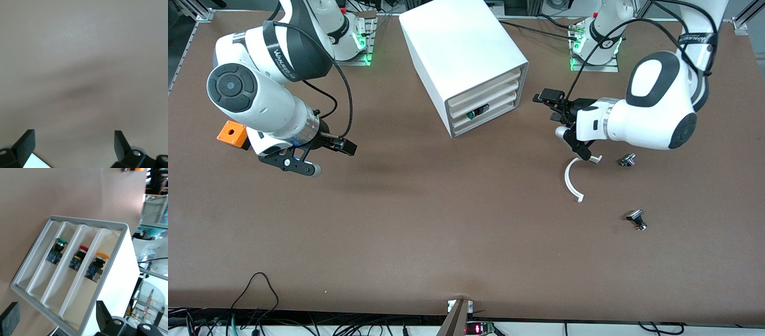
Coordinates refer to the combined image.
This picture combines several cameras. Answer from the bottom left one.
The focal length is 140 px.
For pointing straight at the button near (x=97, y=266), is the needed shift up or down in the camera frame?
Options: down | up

up

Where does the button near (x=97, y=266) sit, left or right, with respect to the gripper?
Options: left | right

right

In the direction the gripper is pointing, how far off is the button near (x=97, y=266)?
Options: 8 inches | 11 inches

8 inches

